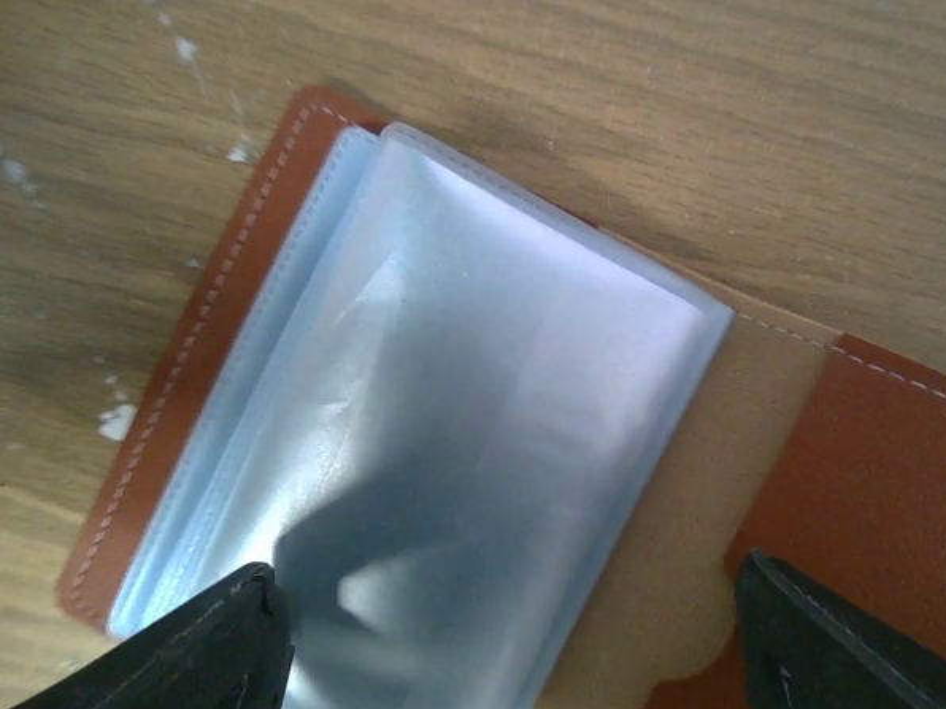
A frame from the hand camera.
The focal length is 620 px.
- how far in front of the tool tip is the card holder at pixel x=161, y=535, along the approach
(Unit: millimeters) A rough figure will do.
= 17
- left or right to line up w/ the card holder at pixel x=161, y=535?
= left
